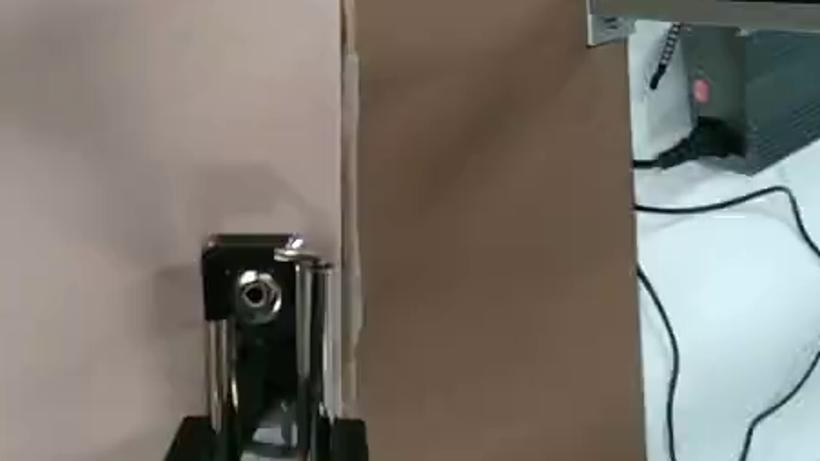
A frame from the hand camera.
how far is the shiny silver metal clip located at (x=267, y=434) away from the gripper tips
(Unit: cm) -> 1.4 cm
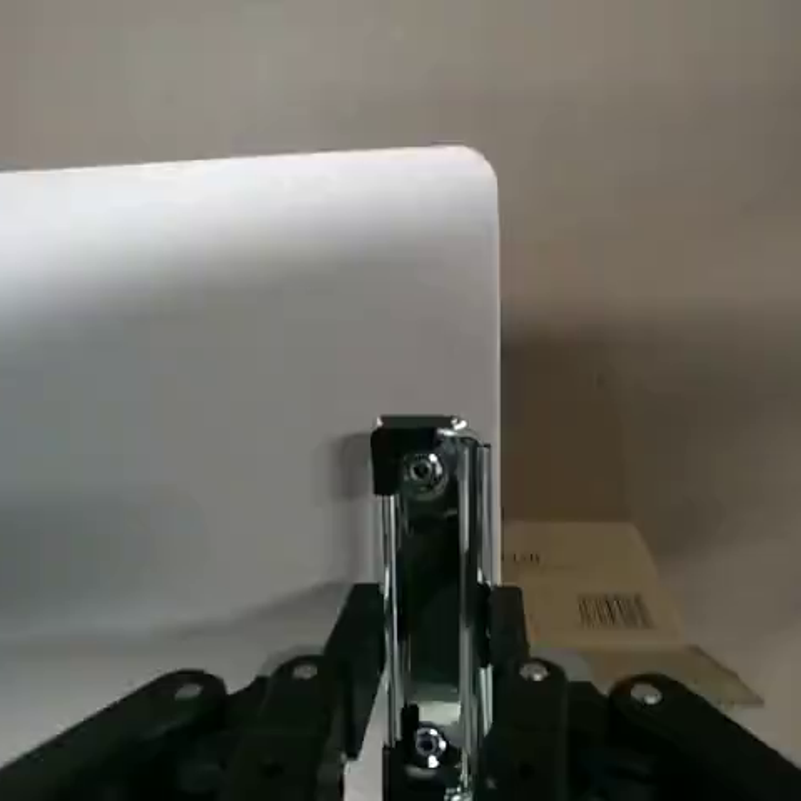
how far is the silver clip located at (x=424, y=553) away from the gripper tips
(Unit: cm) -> 2.2 cm
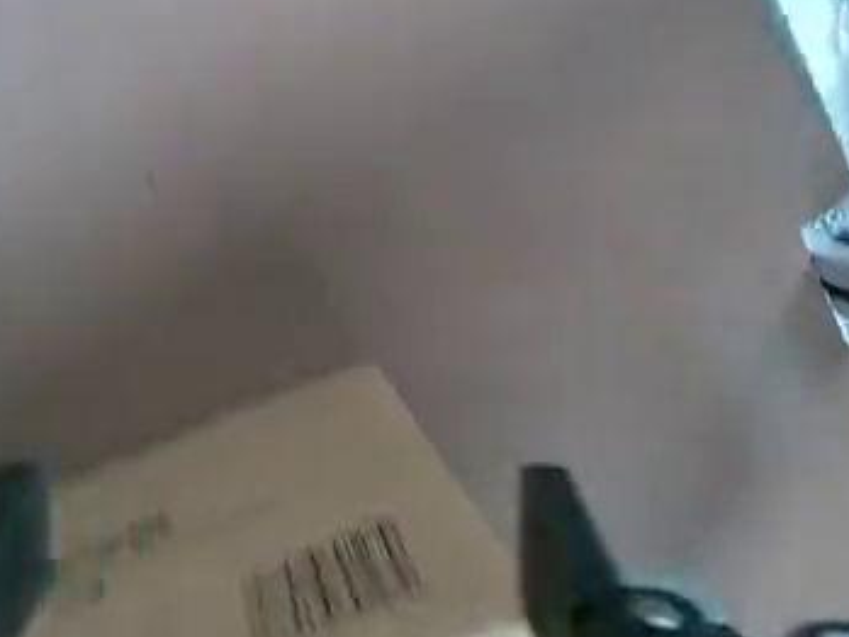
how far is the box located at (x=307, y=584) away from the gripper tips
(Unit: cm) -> 16.6 cm
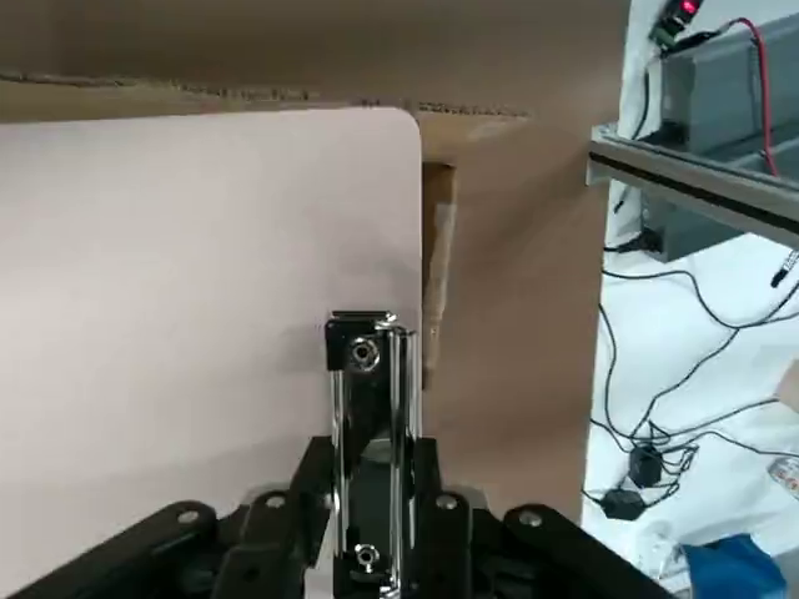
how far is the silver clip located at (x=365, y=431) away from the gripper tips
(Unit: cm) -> 1.8 cm
